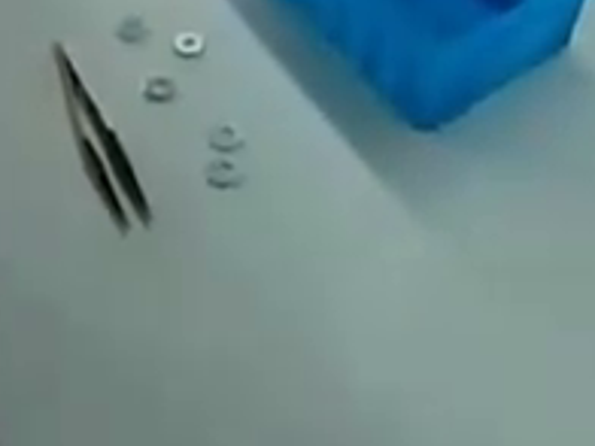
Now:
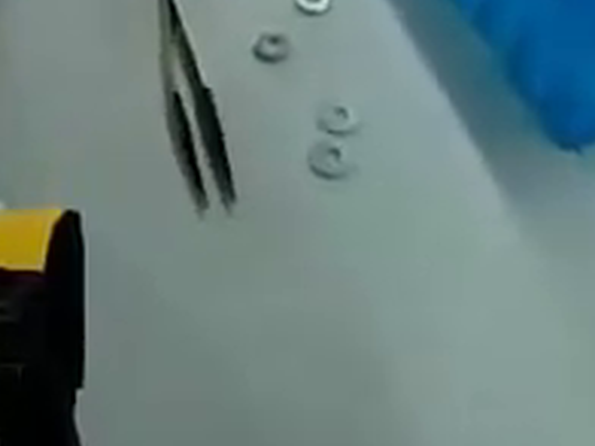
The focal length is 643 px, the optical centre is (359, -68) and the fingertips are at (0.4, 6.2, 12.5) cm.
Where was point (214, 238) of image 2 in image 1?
[131, 253]
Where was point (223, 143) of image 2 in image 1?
[132, 173]
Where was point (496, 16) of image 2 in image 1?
[347, 30]
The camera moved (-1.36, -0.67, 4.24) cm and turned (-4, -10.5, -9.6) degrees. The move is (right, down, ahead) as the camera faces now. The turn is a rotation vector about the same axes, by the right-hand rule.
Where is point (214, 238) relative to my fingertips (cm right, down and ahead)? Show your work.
In image 1: (131, 253)
Lens distortion: too large to triangulate
Depth by eye ~ 18.9 cm
Right of the camera ~ -4.7 cm
Down from the camera ~ 10.0 cm
From the fingertips = (right, down, depth) - fingertips = (-4.7, 10.0, 18.9) - (0.4, 6.2, 12.5) = (-5.1, 3.8, 6.4) cm
If I closed now, would that point be between the fingertips? no
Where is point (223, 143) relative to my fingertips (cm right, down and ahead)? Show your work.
In image 1: (132, 173)
Lens distortion: too large to triangulate
Depth by eye ~ 21.9 cm
Right of the camera ~ -4.9 cm
Down from the camera ~ 7.6 cm
From the fingertips = (right, down, depth) - fingertips = (-4.9, 7.6, 21.9) - (0.4, 6.2, 12.5) = (-5.3, 1.4, 9.4) cm
If I closed now, would that point be between the fingertips? no
